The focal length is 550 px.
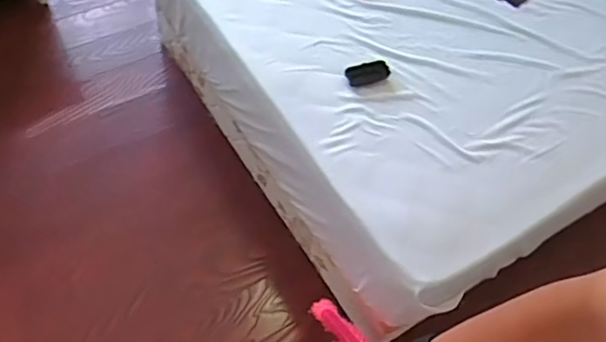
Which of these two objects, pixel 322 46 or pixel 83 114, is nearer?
pixel 322 46

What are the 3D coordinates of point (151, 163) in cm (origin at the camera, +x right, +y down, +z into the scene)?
(-46.5, -2.3, 168.6)

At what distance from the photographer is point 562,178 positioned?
133.5 centimetres

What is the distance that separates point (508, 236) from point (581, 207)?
0.320m

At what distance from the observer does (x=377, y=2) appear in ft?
4.849

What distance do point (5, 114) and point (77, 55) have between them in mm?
558

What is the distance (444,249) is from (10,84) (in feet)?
5.774

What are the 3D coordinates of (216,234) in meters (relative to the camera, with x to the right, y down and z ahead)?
(-0.249, 0.181, 1.580)

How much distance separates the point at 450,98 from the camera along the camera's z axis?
136.6cm

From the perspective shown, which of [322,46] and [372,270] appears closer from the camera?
[372,270]

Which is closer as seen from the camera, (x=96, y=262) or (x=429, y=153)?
(x=429, y=153)

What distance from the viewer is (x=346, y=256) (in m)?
1.249

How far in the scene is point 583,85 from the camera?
4.729ft

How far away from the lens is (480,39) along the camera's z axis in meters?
1.472

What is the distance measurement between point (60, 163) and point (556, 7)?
1531 mm

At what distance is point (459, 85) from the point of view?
138.1 cm

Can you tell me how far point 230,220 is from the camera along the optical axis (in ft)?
5.259

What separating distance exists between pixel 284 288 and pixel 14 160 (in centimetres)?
92.1

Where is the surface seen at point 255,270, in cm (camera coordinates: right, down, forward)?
(-13.4, 28.1, 155.1)

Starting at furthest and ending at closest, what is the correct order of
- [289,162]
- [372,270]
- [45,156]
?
[45,156]
[289,162]
[372,270]

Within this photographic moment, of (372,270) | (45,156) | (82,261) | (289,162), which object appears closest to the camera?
(372,270)

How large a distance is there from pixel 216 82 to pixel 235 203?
0.356 m

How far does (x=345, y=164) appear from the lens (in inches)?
47.91
